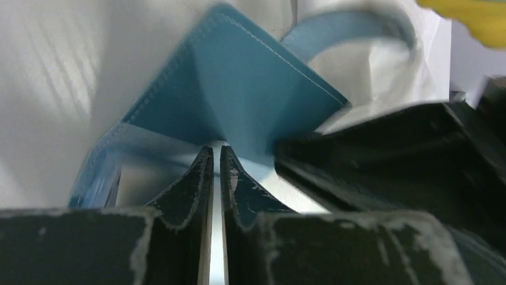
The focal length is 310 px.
Would you say the blue card holder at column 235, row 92 is less than 20 mm from the gripper's fingertips? Reply YES or NO. -> NO
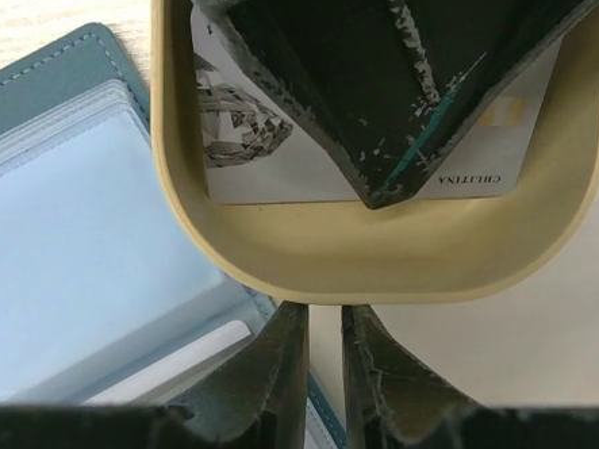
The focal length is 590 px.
Would you say the tan tray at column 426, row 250 is less than 20 mm from the gripper's fingertips? Reply YES or NO. -> NO
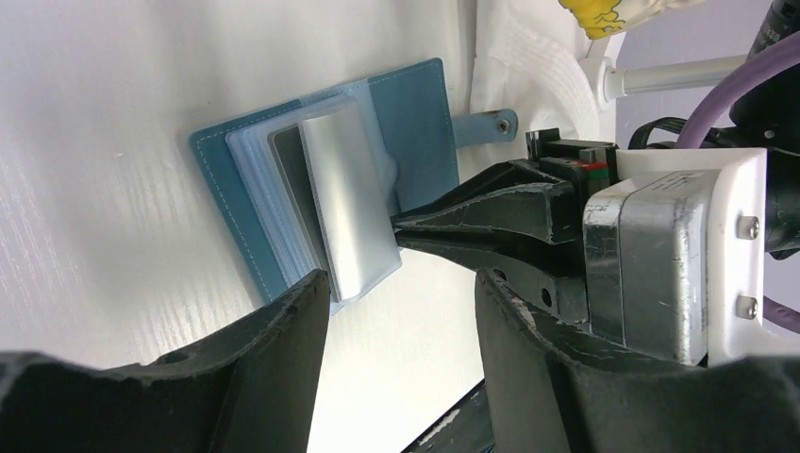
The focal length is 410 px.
Would you say the blue card holder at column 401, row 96 is less than 200 mm from the gripper's fingertips? Reply YES or NO. -> YES
